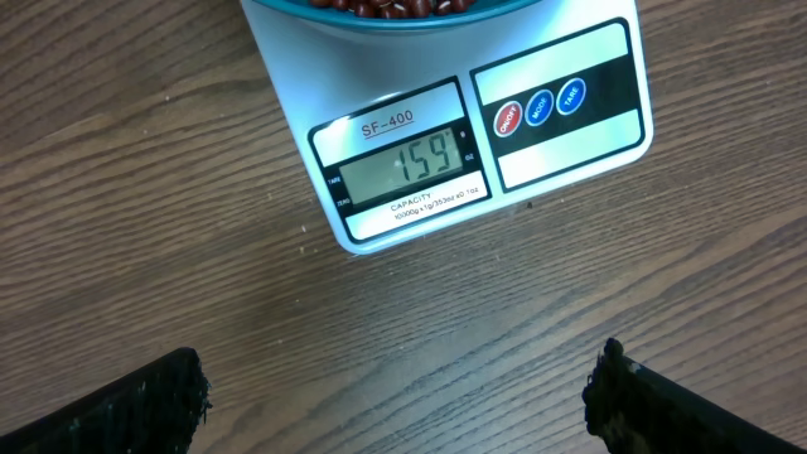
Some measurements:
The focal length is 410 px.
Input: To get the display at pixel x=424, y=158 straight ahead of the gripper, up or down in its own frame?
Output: up
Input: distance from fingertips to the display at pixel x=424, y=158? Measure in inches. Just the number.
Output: 4.2
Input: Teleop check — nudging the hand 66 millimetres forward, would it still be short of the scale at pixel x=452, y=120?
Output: yes
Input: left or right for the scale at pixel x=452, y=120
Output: right
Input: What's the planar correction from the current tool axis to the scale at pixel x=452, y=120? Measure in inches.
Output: right 0.8, up 1.4
